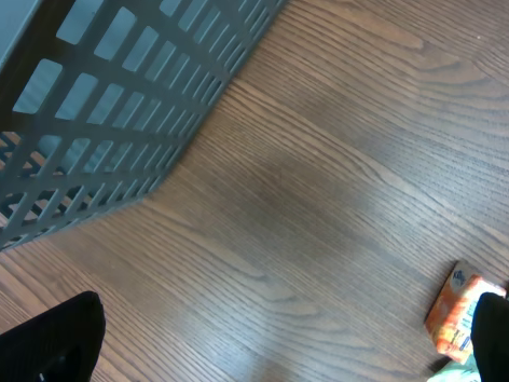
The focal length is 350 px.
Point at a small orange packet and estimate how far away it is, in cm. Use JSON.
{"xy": [450, 316], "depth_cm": 29.8}
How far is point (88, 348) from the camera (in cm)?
9.2
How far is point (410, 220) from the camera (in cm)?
34.7
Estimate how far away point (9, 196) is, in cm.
19.4
